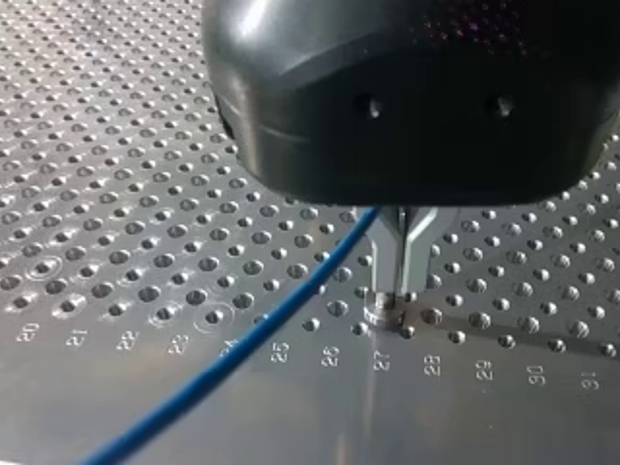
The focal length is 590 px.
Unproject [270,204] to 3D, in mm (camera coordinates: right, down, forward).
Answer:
(-20, -14, 299)

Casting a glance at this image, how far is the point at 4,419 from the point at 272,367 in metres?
0.094

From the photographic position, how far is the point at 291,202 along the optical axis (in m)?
0.305

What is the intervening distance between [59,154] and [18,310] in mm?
113

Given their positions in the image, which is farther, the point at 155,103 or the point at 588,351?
the point at 155,103

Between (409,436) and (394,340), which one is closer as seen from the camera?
(409,436)

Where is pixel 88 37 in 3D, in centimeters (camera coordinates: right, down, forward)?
(-15.8, -13.9, 44.1)

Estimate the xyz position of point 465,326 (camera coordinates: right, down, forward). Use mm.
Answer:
(65, 39, 239)

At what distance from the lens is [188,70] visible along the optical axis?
1.341 feet

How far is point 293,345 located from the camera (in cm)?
23.4

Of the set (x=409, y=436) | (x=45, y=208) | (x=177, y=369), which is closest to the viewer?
(x=409, y=436)

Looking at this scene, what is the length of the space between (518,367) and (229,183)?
172 mm

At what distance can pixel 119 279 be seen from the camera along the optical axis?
262 millimetres

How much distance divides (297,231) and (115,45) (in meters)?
0.237

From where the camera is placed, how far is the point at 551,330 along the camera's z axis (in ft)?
0.774

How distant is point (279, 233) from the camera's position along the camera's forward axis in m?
0.283

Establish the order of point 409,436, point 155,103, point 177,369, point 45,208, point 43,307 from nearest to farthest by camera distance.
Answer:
1. point 409,436
2. point 177,369
3. point 43,307
4. point 45,208
5. point 155,103

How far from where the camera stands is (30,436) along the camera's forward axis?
0.208 meters

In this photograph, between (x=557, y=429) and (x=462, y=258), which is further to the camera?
(x=462, y=258)

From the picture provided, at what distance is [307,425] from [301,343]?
0.118ft

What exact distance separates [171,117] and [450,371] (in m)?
0.229

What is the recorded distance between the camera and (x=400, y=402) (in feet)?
0.700

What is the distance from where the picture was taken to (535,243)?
27.6cm
